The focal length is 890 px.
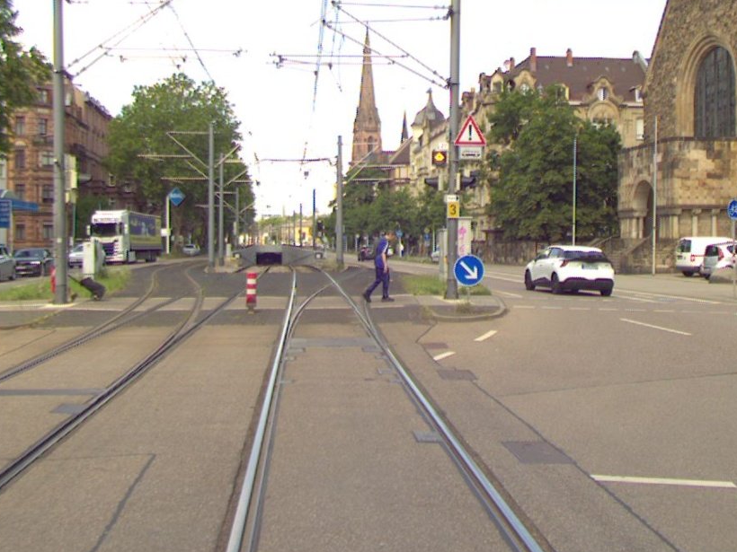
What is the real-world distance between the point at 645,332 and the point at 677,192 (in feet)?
108

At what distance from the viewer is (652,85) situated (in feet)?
184

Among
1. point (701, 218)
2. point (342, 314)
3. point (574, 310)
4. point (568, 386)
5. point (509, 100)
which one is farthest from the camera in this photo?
point (509, 100)

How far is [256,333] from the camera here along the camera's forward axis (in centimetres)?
1425

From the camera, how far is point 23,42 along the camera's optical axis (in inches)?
1835

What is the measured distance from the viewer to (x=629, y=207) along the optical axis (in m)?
51.1

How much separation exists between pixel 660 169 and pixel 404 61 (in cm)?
2845

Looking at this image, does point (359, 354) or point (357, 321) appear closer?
point (359, 354)

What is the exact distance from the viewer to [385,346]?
502 inches

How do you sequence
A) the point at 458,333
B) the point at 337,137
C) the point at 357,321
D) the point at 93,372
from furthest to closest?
the point at 337,137, the point at 357,321, the point at 458,333, the point at 93,372

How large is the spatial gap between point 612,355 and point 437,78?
1262cm

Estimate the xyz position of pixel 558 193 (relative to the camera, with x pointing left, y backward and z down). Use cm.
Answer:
(-1288, -5991, -539)

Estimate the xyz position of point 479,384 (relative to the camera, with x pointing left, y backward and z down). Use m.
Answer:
(-1.15, -9.29, 1.08)

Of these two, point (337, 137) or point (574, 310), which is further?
point (337, 137)

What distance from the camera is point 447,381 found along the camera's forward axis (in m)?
9.45

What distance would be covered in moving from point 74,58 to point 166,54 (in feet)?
7.22

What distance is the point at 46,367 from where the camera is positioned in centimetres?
1056

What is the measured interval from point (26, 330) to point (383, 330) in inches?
234

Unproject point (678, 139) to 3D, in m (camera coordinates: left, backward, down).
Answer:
(-15.84, -45.26, -6.74)

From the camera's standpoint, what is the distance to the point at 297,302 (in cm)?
2111

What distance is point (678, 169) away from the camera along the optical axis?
45349mm

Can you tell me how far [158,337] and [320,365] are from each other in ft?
13.9

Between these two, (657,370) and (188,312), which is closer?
(657,370)
